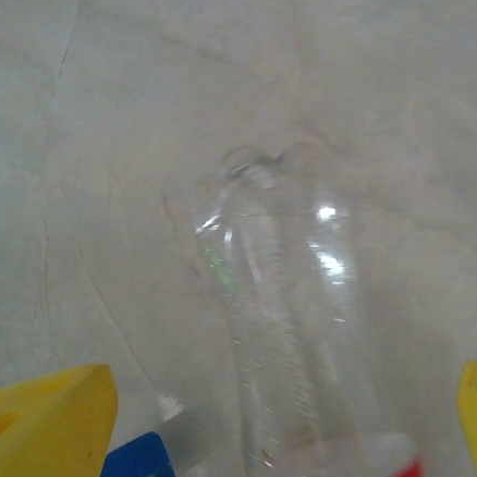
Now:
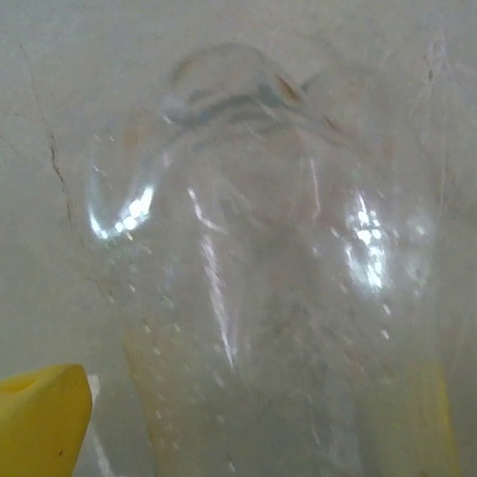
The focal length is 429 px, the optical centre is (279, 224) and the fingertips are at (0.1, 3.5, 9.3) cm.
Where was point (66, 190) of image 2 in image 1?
[171, 221]
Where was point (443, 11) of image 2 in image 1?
[371, 96]
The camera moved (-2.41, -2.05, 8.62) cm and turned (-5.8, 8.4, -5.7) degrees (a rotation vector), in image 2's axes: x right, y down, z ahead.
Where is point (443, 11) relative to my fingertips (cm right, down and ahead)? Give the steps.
Same point in image 1: (371, 96)
Lens distortion: small
Corrected for the turn = (371, 96) rotated by (5.8, -8.4, 5.7) degrees = (323, 58)
Disparity in x = 323 − 443 = -120 px
Pixels from centre = 323 − 279 = 44 px
Depth = (focal length × move right − pixels from centre × move ahead) / disparity = (429 × (-2.41) − 44 × 8.62) / (-120) = (-1033.89 − 379.28) / (-120) = -1413.17 / (-120) = 11.8 cm
Right of the camera = (x − centre x) × depth / focal length = (443 − 279) × 11.8 / 429 = 4.5 cm
Down from the camera = (y − centre y) × depth / focal length = (11 − 224) × 11.8 / 429 = -5.9 cm
Offset = (right, down, depth) − fingertips = (4.5, -5.9, 11.8) − (0.1, 3.5, 9.3) = (4.4, -9.4, 2.5) cm
If I closed now, would that point be between the fingertips? no
